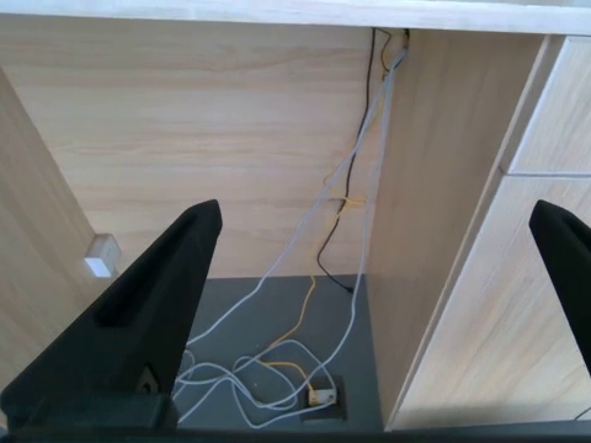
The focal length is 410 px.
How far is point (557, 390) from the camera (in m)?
0.82
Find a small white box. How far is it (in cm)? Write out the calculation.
Location: (101, 257)
Opposite edges: (95, 276), (110, 234)
Size in the image = √((110 − 95)² + (276 − 234)²) = 45 px
Real size ≈ 11.0 cm
Depth = focal length × real size / size in the image = 410 × 11.0 / 45 = 100.2 cm
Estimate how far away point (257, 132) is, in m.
0.90
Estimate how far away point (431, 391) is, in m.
0.78
